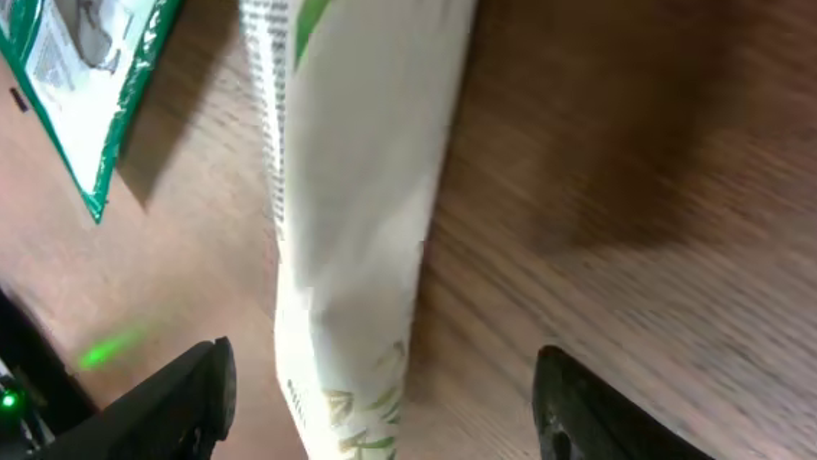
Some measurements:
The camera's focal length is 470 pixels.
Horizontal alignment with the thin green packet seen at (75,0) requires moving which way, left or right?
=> left
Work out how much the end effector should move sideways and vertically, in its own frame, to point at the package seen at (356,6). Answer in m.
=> 0.003 m left and 0.068 m up
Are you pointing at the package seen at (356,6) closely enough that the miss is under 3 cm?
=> no
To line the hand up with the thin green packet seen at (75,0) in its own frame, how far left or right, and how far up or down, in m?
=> 0.112 m left and 0.067 m up
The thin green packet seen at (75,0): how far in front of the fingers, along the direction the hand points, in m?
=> 0.115 m
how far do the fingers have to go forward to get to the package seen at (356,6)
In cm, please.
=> 1.0 cm
